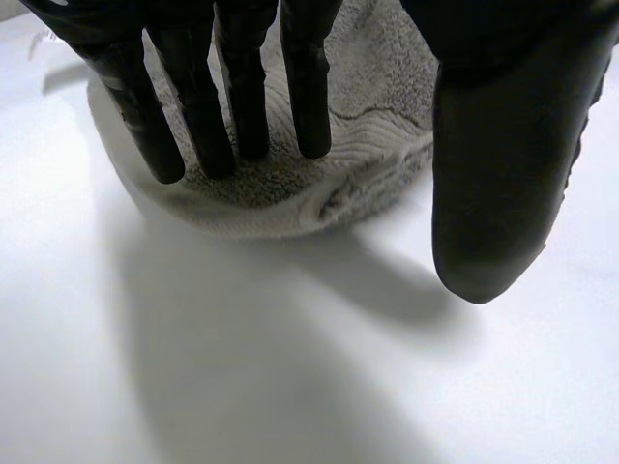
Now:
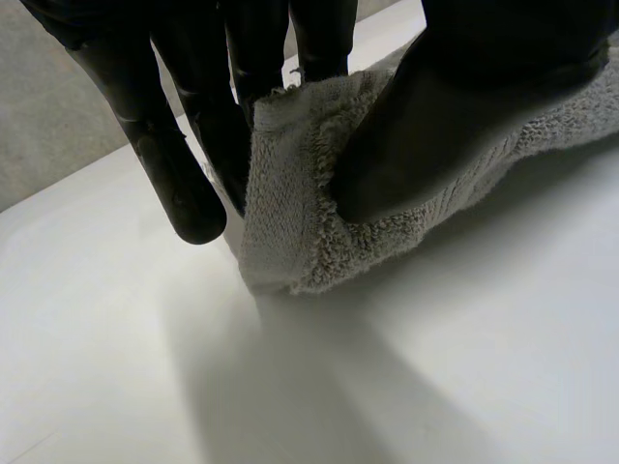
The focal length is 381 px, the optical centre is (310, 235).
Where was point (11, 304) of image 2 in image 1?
out of view
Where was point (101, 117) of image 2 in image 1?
out of view
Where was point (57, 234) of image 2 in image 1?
out of view
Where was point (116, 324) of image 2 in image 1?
out of view
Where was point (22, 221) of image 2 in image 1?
out of view
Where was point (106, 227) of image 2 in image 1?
out of view
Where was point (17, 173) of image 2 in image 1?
out of view
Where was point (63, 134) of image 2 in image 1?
out of view
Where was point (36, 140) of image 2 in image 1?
out of view
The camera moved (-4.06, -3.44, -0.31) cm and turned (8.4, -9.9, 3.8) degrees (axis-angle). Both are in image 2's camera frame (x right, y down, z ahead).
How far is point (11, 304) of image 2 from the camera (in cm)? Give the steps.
Match in image 1: out of view, so can't triangulate
Depth ≈ 34.3 cm
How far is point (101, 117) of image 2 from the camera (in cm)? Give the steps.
Match in image 1: out of view, so can't triangulate
Depth ≈ 61.9 cm
